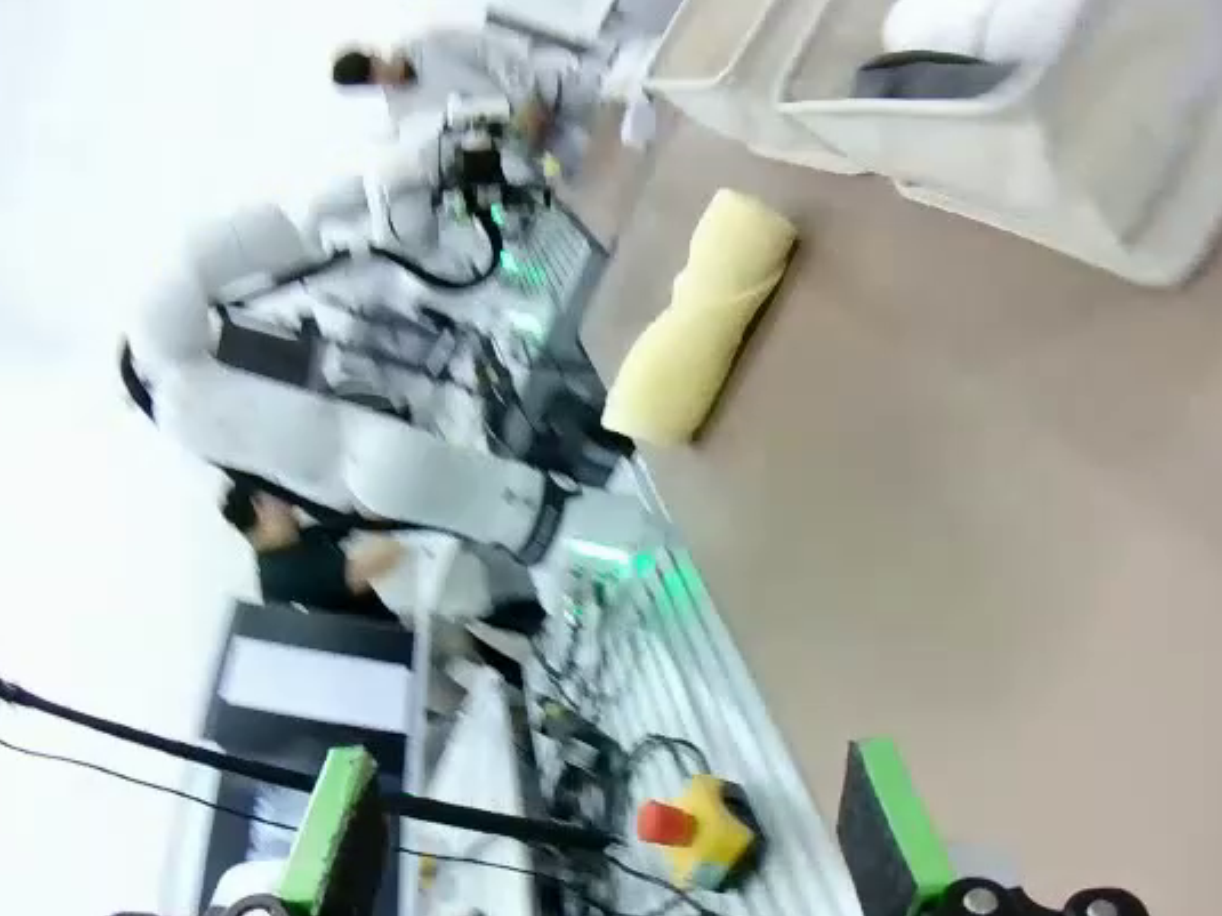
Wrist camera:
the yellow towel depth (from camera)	65.2 centimetres
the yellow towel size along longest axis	21.6 centimetres
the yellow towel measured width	6.4 centimetres
